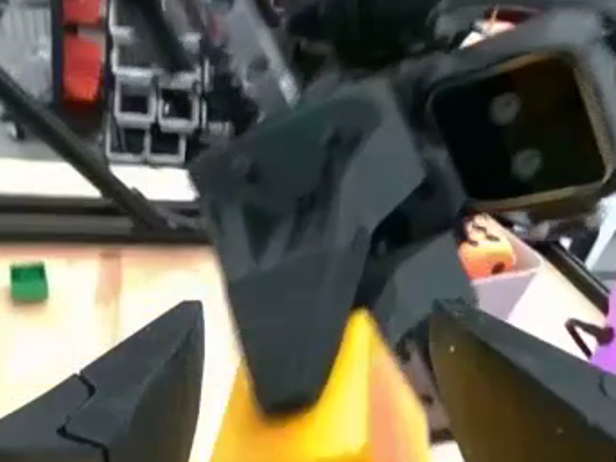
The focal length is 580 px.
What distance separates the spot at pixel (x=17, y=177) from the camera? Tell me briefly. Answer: That's 0.681m.
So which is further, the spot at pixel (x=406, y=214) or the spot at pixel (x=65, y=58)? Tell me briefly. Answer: the spot at pixel (x=65, y=58)
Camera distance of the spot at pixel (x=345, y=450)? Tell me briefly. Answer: About 0.094m.
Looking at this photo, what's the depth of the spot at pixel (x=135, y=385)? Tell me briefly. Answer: It's roughly 0.068m from the lens.
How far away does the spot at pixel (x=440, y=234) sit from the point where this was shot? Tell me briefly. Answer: Estimated at 0.165m.
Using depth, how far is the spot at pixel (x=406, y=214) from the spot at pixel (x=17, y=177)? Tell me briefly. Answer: approx 0.646m
